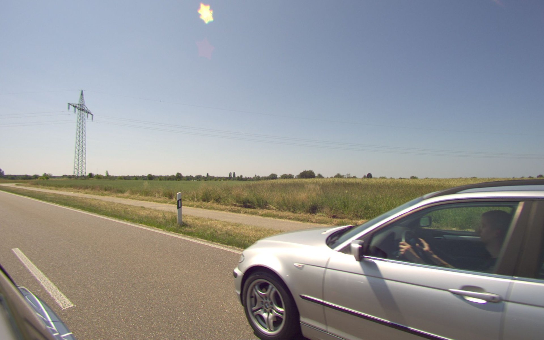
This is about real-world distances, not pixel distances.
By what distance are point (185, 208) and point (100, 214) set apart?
17.5 ft

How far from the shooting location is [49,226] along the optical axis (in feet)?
27.6

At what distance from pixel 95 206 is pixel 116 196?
42.8 ft

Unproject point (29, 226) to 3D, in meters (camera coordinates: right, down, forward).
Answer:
(-7.05, 1.66, 8.37)

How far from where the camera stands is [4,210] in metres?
12.9

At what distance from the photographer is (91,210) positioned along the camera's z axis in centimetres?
1216

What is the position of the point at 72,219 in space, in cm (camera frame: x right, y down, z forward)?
(-677, 171, 981)

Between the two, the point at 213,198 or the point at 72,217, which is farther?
the point at 213,198

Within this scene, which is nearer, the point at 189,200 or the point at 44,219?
the point at 44,219

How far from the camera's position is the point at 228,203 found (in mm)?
16574

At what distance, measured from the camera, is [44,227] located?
27.4 feet

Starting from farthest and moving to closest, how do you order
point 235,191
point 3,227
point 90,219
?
point 235,191 > point 90,219 > point 3,227

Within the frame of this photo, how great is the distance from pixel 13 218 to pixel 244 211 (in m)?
8.90

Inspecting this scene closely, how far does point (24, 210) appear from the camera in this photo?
12.7 meters

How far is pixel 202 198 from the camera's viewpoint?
1859 cm

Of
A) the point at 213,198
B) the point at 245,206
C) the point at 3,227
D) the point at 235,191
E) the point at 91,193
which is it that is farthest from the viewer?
the point at 91,193

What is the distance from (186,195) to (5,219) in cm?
1099

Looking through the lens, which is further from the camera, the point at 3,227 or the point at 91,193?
the point at 91,193

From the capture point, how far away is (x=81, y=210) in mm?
12512

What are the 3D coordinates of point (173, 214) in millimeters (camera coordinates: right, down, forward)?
(-4162, 1954, 12520)

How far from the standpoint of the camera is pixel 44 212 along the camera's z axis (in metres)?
11.9

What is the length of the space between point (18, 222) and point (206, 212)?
285 inches

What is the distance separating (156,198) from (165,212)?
979 cm
